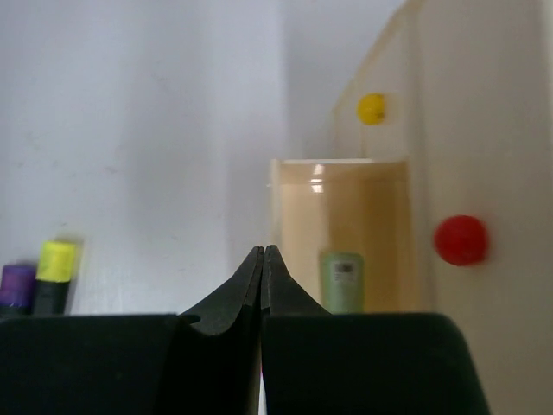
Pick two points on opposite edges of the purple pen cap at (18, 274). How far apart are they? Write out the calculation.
Physical span ≈ 2.2 cm
Edge pixels: (16, 290), (20, 265)
Span in pixels = √((20 - 16)² + (290 - 265)²) = 25 px
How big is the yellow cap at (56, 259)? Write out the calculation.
Physical span ≈ 3.4 cm
Edge pixels: (53, 281), (60, 241)
Span in pixels = √((60 - 53)² + (281 - 241)²) = 41 px
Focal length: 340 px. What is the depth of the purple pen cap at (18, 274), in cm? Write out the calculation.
Depth = focal length · physical span / span in pixels = 340 · 2.2 / 25 = 29.9 cm
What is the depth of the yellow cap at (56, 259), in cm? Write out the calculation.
Depth = focal length · physical span / span in pixels = 340 · 3.4 / 41 = 28.2 cm
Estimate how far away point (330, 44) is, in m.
0.332
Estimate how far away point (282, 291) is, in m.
0.093
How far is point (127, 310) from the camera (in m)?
0.304
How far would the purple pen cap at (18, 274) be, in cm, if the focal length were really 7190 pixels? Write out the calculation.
Depth = focal length · physical span / span in pixels = 7190 · 2.2 / 25 = 632.7 cm
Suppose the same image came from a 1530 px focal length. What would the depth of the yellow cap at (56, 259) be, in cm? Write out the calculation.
Depth = focal length · physical span / span in pixels = 1530 · 3.4 / 41 = 126.9 cm
